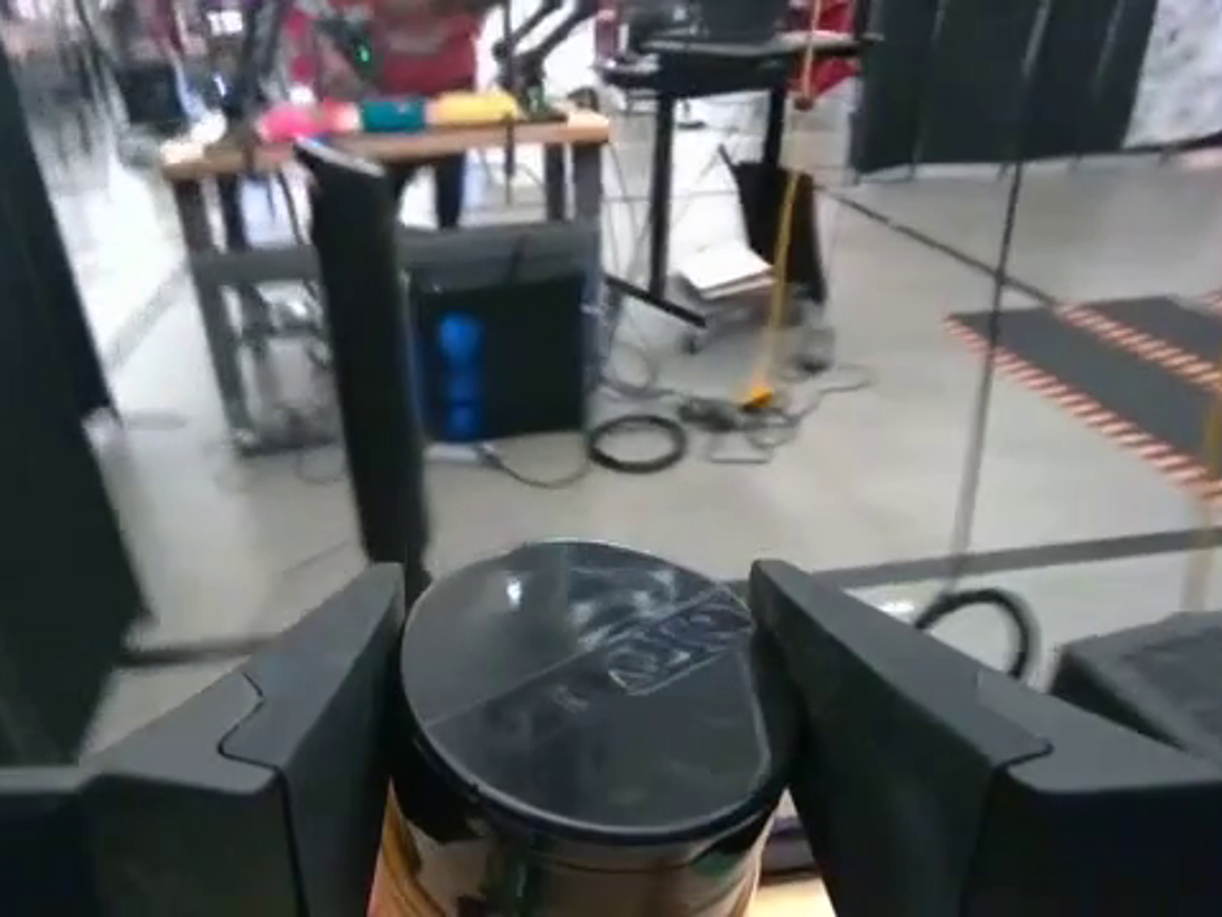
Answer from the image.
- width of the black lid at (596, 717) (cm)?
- roughly 4.1 centimetres
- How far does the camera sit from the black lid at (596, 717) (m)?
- The depth is 0.084 metres.
